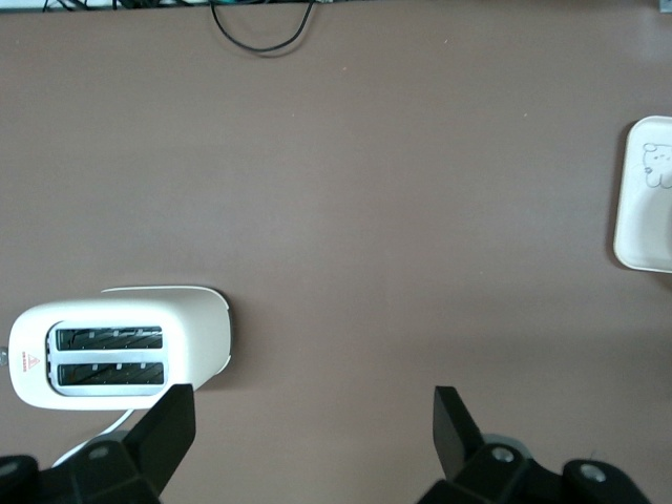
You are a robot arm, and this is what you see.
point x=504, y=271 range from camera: 0.602 m.
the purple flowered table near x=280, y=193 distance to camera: Can't see any purple flowered table.
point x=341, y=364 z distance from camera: 0.613 m.
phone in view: No.
